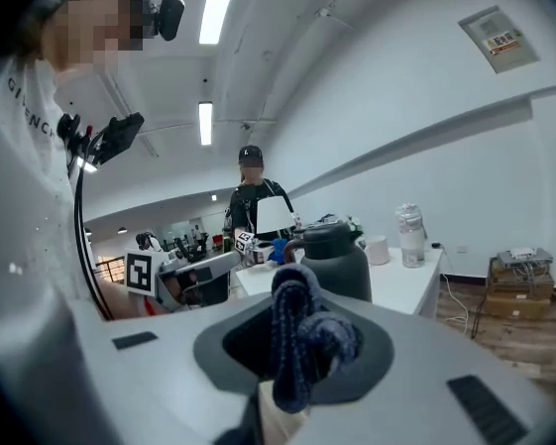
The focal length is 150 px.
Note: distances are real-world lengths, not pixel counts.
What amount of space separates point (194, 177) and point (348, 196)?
13.398 feet

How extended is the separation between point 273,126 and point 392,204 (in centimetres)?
319.6

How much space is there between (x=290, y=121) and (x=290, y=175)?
3.686ft

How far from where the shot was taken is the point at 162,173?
3.569m

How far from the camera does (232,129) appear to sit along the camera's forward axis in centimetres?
328.4

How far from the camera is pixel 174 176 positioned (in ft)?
12.284

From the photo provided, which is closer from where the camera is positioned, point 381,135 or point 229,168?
point 381,135

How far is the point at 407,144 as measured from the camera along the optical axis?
1.056m

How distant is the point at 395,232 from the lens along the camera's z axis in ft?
4.712

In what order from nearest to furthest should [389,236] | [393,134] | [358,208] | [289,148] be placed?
[393,134] → [389,236] → [358,208] → [289,148]

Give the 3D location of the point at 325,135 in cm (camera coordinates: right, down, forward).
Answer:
(68.9, -130.8, 195.9)

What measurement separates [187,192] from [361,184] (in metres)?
4.318

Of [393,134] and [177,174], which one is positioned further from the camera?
[177,174]

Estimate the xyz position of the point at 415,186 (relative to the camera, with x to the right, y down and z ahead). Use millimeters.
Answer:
(1372, -357, 1115)

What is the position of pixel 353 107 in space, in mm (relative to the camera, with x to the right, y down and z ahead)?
(885, -1408, 1398)

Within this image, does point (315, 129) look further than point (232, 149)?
No

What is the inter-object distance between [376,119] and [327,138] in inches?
31.56

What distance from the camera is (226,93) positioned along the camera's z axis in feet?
7.289

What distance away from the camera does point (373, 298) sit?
12.16 inches

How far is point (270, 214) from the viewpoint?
2.501 feet

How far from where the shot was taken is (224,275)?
23.5 centimetres

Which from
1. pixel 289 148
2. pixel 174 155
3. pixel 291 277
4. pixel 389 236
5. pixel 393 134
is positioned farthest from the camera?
pixel 174 155

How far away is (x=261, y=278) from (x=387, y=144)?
171.3cm
